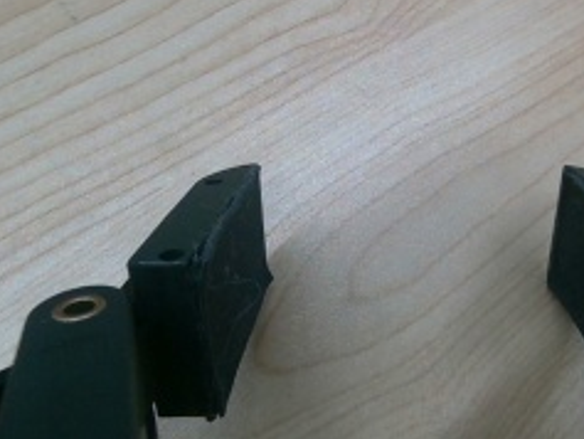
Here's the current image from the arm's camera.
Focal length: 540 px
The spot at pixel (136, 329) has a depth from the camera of 71 mm.
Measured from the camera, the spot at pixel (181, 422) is 97 mm away.
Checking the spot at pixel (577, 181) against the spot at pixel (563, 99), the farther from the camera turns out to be the spot at pixel (563, 99).
